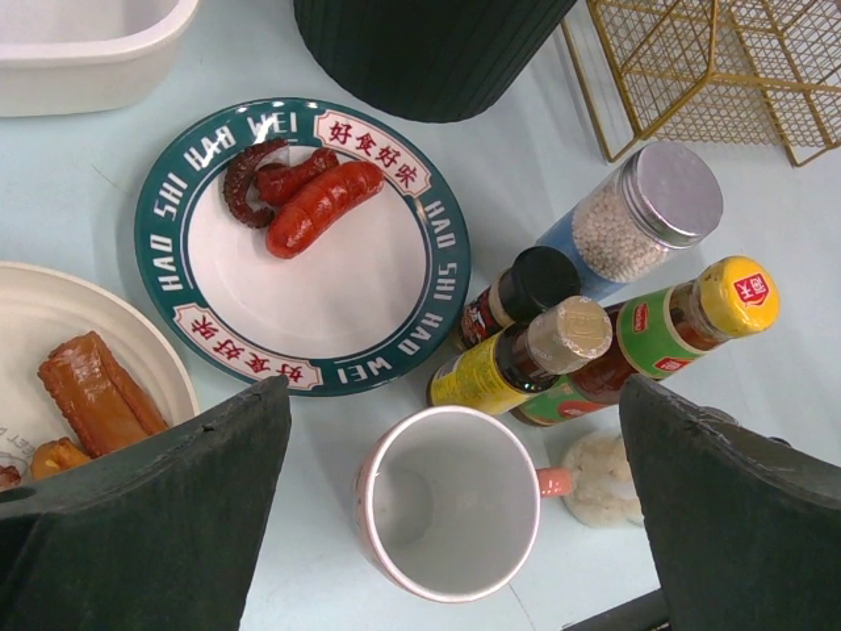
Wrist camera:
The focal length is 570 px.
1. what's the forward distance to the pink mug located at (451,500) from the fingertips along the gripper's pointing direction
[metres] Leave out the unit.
0.041
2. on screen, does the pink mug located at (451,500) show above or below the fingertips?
below
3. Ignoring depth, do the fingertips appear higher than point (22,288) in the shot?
no
